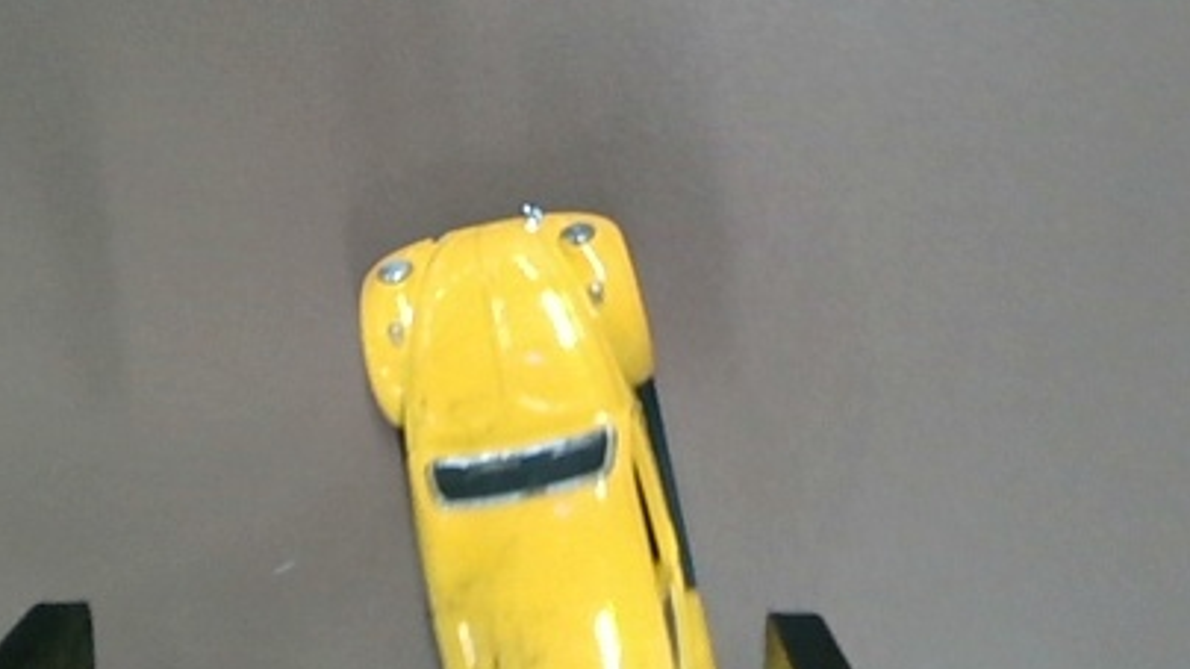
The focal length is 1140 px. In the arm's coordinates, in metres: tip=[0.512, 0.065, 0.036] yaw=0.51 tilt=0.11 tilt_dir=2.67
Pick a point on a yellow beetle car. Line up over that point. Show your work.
Yellow beetle car: pixel (502, 331)
Going straight down, the gripper lands at: (445, 613)
Gap right in the image ≈ 0.009 m
Gap up in the image ≈ 0.043 m
Image right, in the arm's axes = (cos(yaw), sin(yaw)) = (cos(0.51), sin(0.51)) = (0.873, 0.488)
Image up, in the arm's axes = (-sin(yaw), cos(yaw)) = (-0.488, 0.873)
Move = gap right · image right + gap up · image up = 0.009 · (0.873, 0.488) + 0.043 · (-0.488, 0.873) = (-0.013, 0.042) m
Target = tip + move = (0.512, 0.065) + (-0.013, 0.042) = (0.499, 0.107) m
Length of the move = √((-0.013)² + 0.042²) = 0.044 m
Already lined up (within 0.02 m)? 0.044 ≥ 0.02, so no
